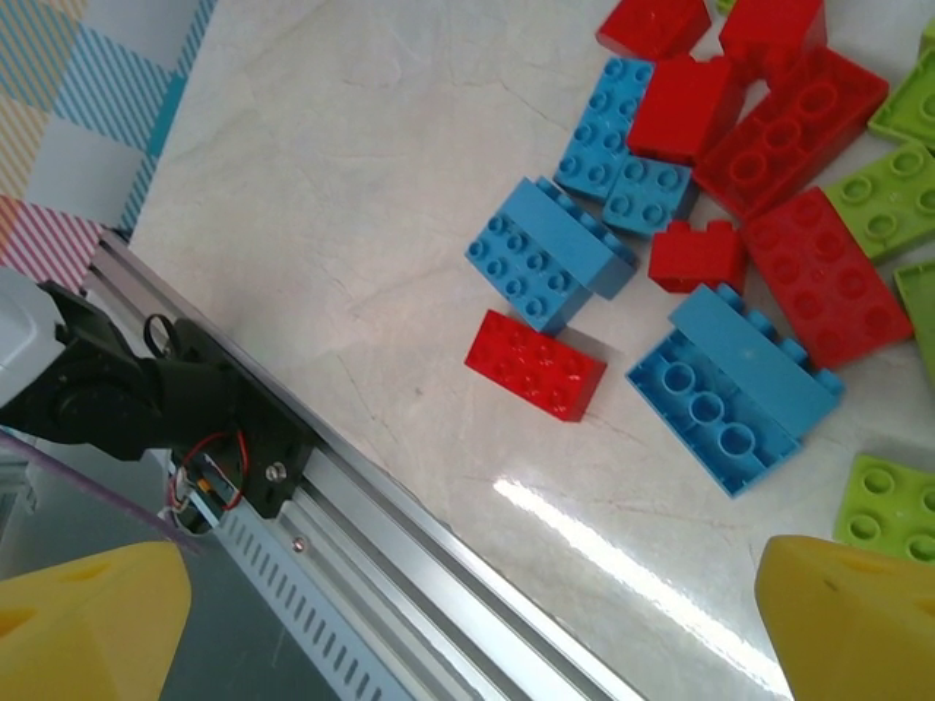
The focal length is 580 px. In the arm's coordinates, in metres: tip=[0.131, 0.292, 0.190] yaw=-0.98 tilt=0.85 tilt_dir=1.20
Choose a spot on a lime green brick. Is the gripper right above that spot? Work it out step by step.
Lime green brick: pixel (884, 200)
Going straight down, the gripper lands at: (706, 507)
Offset right in the picture ≈ 0.075 m
Offset up in the picture ≈ 0.108 m
Picture right, in the arm's axes = (cos(yaw), sin(yaw)) = (cos(-0.98), sin(-0.98)) = (0.557, -0.830)
Picture up, in the arm's axes = (-sin(yaw), cos(yaw)) = (0.830, 0.557)
Move = offset right * picture right + offset up * picture up = 0.075 * (0.557, -0.830) + 0.108 * (0.830, 0.557) = (0.131, -0.002) m
Target = tip + move = (0.131, 0.292) + (0.131, -0.002) = (0.262, 0.290) m
Distance to move = sqrt(0.131^2 + (-0.002)^2) = 0.131 m
Lined up (within 0.02 m)? 0.131 >= 0.02, so no
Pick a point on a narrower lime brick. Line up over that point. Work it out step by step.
Narrower lime brick: pixel (913, 278)
Going straight down, the gripper lands at: (706, 507)
Offset right in the picture ≈ 0.080 m
Offset up in the picture ≈ 0.080 m
Picture right, in the arm's axes = (cos(yaw), sin(yaw)) = (cos(-0.98), sin(-0.98)) = (0.557, -0.830)
Picture up, in the arm's axes = (-sin(yaw), cos(yaw)) = (0.830, 0.557)
Move = offset right * picture right + offset up * picture up = 0.080 * (0.557, -0.830) + 0.080 * (0.830, 0.557) = (0.111, -0.022) m
Target = tip + move = (0.131, 0.292) + (0.111, -0.022) = (0.242, 0.270) m
Distance to move = sqrt(0.111^2 + (-0.022)^2) = 0.113 m
Lined up before moving (within 0.02 m)? 0.113 >= 0.02, so no
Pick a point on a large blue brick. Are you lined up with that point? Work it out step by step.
Large blue brick: pixel (595, 152)
Going straight down, the gripper lands at: (706, 507)
Offset right in the picture ≈ -0.029 m
Offset up in the picture ≈ 0.161 m
Picture right, in the arm's axes = (cos(yaw), sin(yaw)) = (cos(-0.98), sin(-0.98)) = (0.557, -0.830)
Picture up, in the arm's axes = (-sin(yaw), cos(yaw)) = (0.830, 0.557)
Move = offset right * picture right + offset up * picture up = -0.029 * (0.557, -0.830) + 0.161 * (0.830, 0.557) = (0.117, 0.114) m
Target = tip + move = (0.131, 0.292) + (0.117, 0.114) = (0.248, 0.406) m
Distance to move = sqrt(0.117^2 + 0.114^2) = 0.163 m
Lined up (within 0.02 m)? 0.163 >= 0.02, so no
